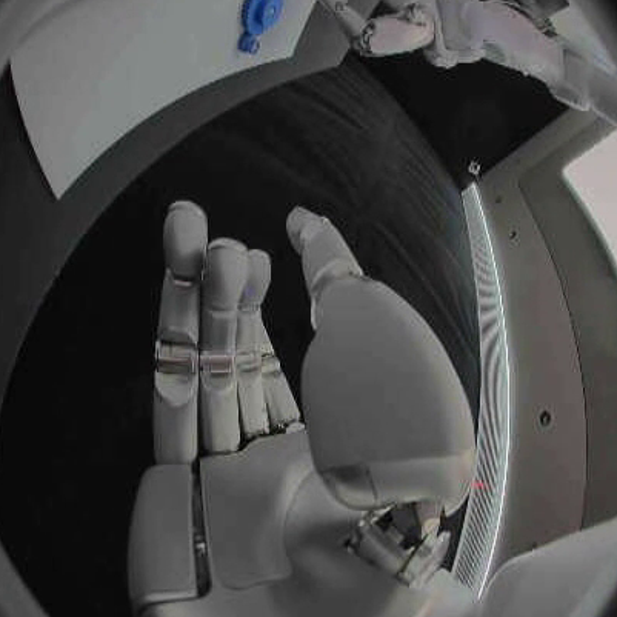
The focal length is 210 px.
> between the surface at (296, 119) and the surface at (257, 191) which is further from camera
surface at (296, 119)
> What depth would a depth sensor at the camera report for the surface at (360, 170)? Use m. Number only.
1.05
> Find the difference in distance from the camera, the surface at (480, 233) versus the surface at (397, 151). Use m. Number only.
0.41
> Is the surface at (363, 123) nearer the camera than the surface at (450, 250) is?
yes
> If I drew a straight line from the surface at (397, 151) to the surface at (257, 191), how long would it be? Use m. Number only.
1.31
